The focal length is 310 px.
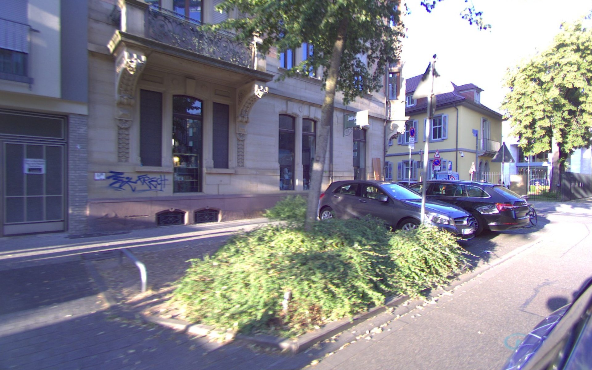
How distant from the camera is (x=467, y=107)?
1026 inches

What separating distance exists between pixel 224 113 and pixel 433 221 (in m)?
7.11

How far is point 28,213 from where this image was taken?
727 centimetres

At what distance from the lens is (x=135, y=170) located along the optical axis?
329 inches

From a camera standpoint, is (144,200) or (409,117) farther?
(409,117)

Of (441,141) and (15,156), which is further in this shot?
(441,141)

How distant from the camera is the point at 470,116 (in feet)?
87.2

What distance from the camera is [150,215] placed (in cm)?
854

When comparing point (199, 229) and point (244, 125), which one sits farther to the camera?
point (244, 125)

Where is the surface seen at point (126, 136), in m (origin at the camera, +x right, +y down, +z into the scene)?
(-4.45, -1.16, 8.21)

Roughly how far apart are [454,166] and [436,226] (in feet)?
77.8

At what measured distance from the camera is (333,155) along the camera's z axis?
13351 millimetres

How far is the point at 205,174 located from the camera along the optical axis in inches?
381

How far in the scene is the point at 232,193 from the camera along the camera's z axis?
33.9 feet

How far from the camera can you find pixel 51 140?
7539 millimetres

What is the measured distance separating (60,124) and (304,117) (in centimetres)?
808

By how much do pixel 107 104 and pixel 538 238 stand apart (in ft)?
38.2

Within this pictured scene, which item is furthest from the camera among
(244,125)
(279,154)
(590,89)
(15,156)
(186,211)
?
(590,89)

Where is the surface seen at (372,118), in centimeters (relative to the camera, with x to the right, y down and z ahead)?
(398, -296, 1508)

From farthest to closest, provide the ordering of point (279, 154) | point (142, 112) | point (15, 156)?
1. point (279, 154)
2. point (142, 112)
3. point (15, 156)

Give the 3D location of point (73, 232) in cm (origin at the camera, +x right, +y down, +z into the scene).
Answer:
(-530, 118, 744)

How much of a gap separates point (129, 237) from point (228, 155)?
4092mm

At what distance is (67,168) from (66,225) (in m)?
1.40
